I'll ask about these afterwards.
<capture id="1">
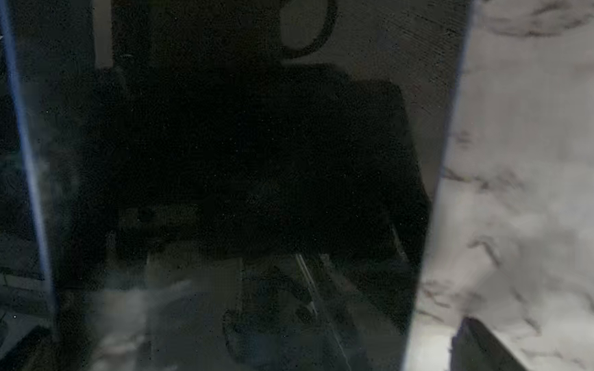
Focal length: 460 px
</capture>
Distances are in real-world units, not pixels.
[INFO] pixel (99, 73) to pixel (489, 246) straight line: 8.3 centimetres
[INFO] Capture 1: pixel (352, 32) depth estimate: 7.3 centimetres
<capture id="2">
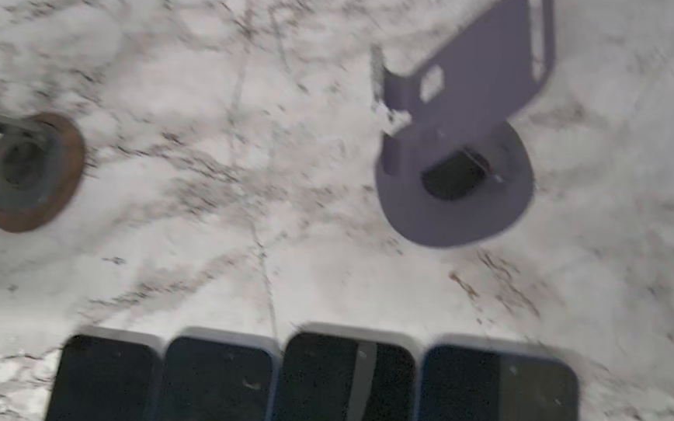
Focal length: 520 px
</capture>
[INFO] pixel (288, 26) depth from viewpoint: 39.1 centimetres
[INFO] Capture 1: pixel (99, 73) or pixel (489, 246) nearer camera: Pixel (99, 73)
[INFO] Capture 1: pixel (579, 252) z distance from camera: 10.5 centimetres
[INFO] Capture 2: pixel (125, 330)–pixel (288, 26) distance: 23.0 centimetres
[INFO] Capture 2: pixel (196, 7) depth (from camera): 41.0 centimetres
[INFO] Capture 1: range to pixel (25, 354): 8.6 centimetres
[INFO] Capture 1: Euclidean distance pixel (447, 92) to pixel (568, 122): 2.6 centimetres
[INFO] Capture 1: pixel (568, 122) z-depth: 9.1 centimetres
